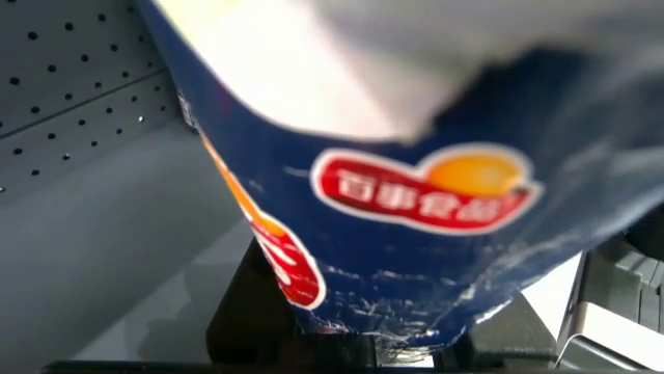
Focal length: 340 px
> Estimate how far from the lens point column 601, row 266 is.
It's 19.1 inches away.
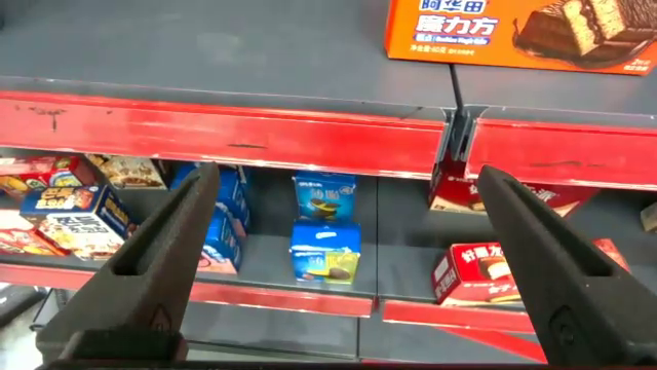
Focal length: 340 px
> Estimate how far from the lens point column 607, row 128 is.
It's 7.8 inches away.
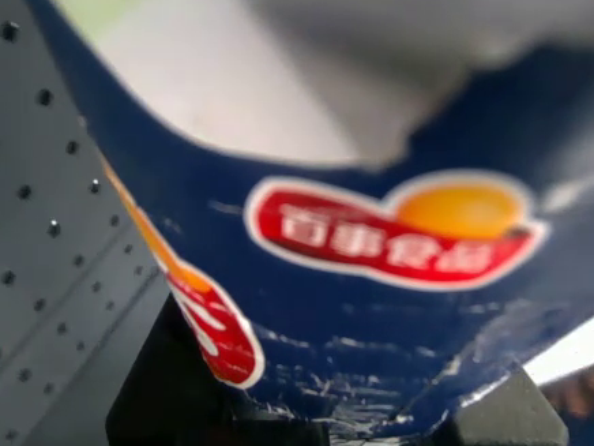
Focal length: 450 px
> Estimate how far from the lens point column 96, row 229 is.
It's 7.9 inches away.
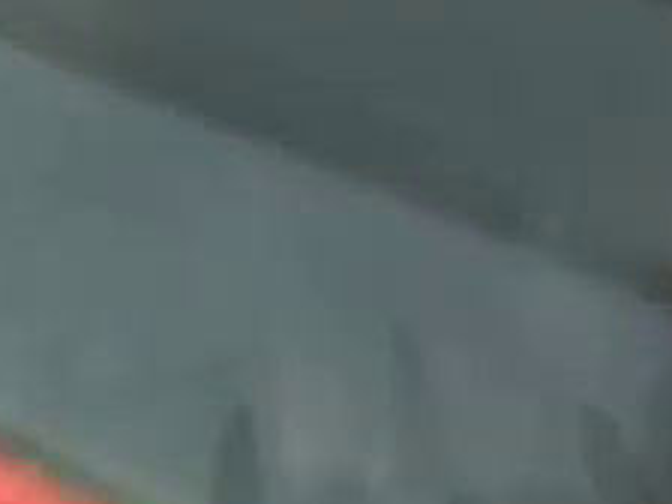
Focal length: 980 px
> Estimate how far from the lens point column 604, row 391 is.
It's 12.6 inches away.
